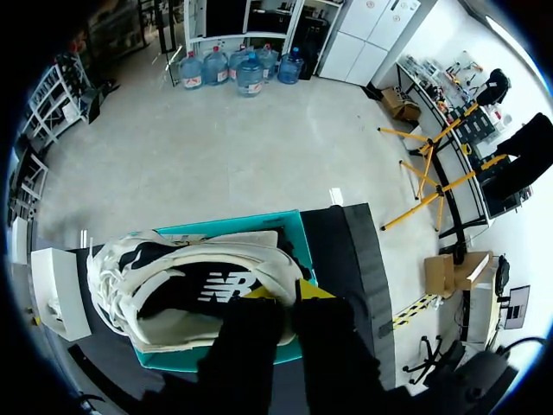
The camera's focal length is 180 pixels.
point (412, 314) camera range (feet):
4.2
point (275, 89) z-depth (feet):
5.6
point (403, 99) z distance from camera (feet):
6.1
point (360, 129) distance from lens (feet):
5.9
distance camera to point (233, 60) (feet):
4.4
